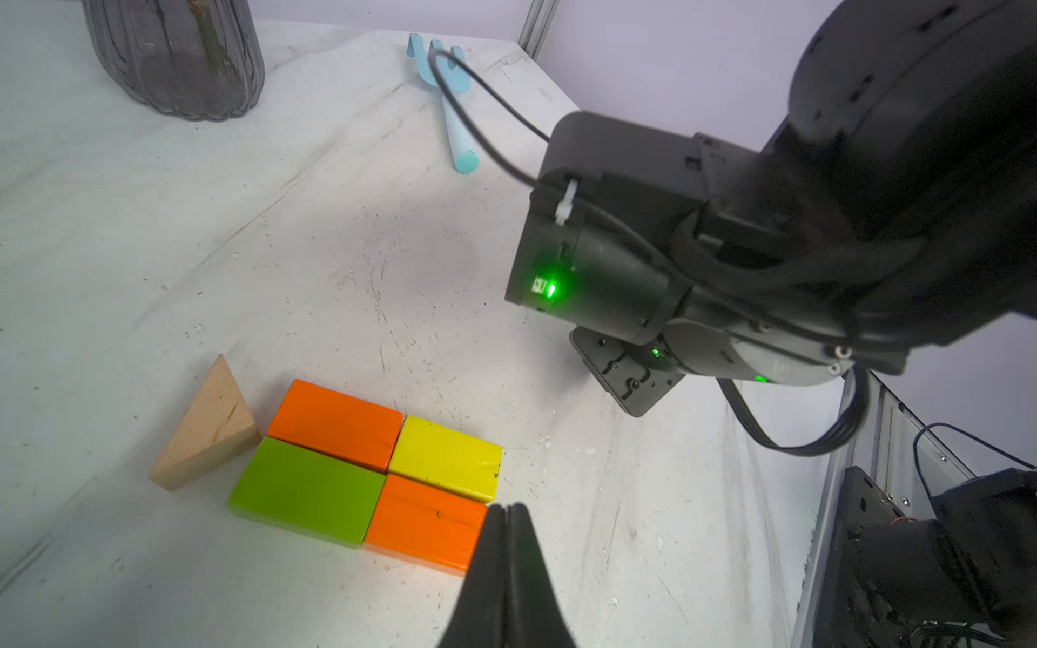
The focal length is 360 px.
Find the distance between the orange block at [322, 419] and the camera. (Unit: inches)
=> 7.4 in.
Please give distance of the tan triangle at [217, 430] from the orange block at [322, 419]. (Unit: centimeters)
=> 4.3 cm.
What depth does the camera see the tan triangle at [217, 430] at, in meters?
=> 0.169 m.
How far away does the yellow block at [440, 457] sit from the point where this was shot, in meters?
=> 0.202 m.
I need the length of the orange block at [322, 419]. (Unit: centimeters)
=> 5.9 cm.
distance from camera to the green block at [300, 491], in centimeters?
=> 16.9 cm.
